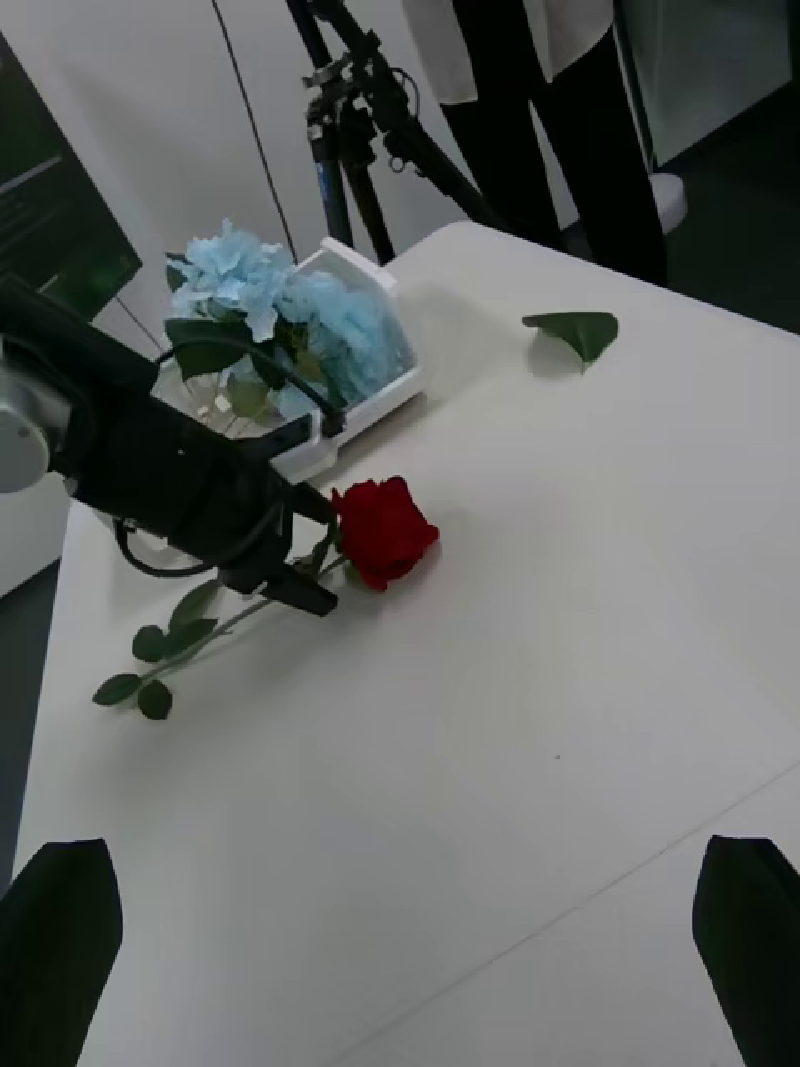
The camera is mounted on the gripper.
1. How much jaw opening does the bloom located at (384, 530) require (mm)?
It's about 67mm across.
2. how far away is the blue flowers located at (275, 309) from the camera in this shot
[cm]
Roughly 65.0cm.
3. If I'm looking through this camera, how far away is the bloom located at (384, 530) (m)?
About 0.495m.
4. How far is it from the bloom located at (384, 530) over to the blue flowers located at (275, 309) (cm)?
Around 29.2cm, point to point.
